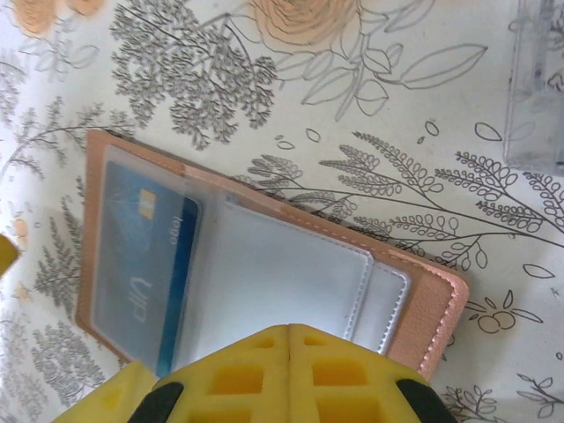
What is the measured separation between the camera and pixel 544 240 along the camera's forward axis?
3.29 inches

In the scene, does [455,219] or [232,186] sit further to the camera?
[232,186]

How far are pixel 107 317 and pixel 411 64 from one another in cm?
17.6

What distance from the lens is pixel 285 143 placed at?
11.3cm

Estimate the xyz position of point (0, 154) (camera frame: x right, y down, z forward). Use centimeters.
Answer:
(-17.1, -3.4, 20.5)

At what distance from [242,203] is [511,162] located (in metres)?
0.082

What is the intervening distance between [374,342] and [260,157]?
0.071 m

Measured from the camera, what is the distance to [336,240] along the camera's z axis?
0.108 m

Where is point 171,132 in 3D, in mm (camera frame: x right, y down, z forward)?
(-45, -31, 137)

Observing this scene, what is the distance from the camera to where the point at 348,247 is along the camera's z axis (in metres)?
0.107

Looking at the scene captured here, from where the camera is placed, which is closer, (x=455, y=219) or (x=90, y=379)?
(x=455, y=219)

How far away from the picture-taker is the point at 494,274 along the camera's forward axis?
0.295 ft

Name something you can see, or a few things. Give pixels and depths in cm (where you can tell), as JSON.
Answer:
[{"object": "clear card rack", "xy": [538, 88]}, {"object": "card holder", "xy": [424, 300], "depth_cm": 9.8}]

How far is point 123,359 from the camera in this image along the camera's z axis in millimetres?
172

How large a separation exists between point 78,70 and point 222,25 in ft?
0.277

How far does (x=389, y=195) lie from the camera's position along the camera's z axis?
3.93 inches

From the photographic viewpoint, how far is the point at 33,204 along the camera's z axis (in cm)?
19.5
